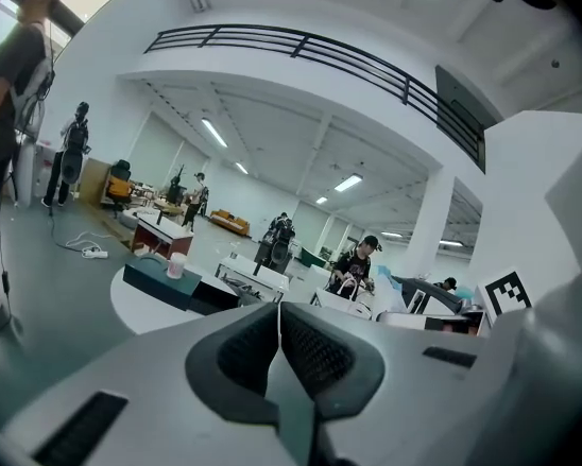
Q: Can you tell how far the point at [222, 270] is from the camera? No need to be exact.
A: Estimated at 60 in.
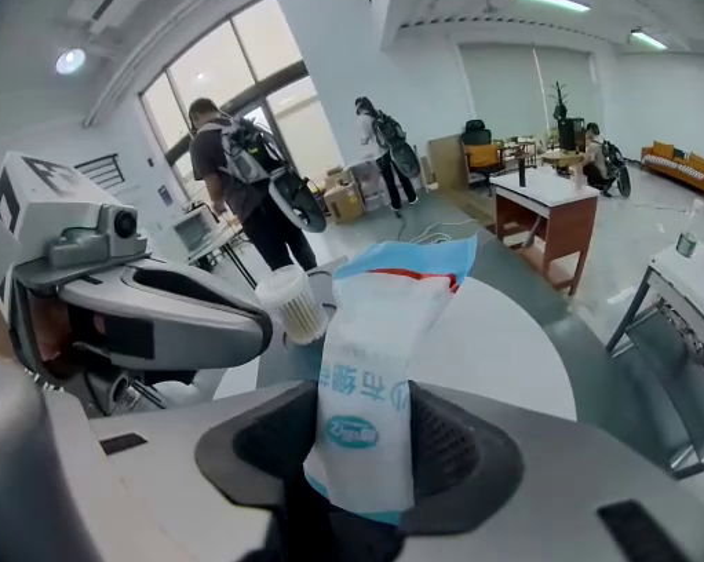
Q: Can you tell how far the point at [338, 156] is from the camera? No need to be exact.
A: Estimated at 147 in.
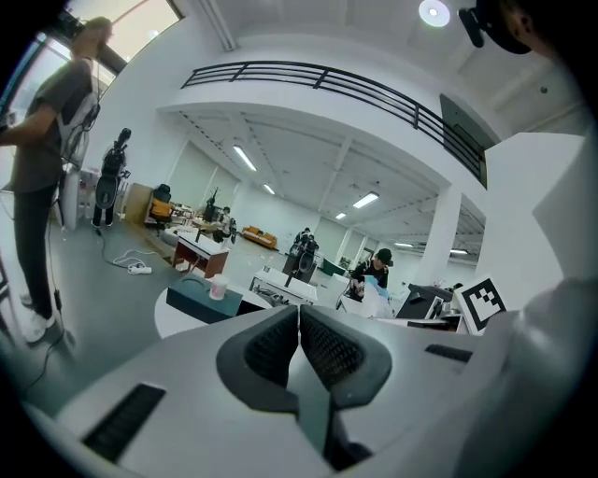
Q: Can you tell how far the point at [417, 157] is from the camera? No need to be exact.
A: Estimated at 52 in.
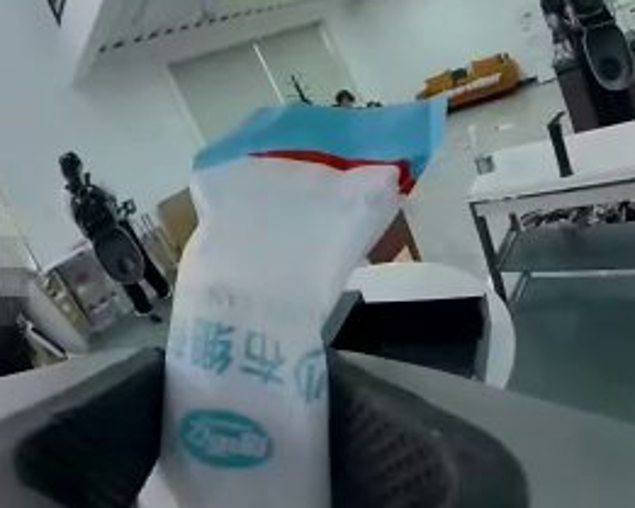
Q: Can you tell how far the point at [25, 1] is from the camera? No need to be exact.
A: Estimated at 111 in.
